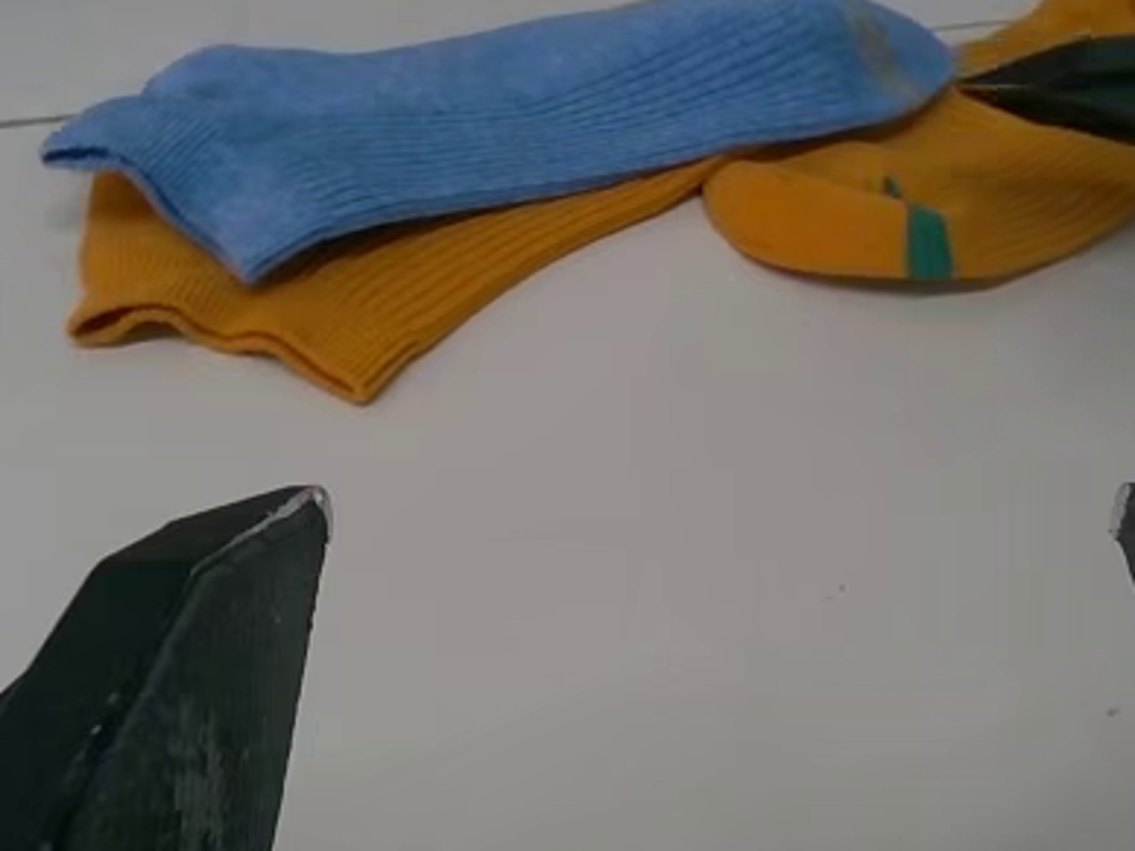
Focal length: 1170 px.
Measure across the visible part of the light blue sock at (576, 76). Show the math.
Physical size ≈ 18.3 cm
Opposite edges: (143, 187), (865, 3)
Size in the image = √((865 − 143)² + (187 − 3)²) = 745 px
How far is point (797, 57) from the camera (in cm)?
29.3
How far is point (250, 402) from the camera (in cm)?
22.4
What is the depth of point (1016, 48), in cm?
33.1
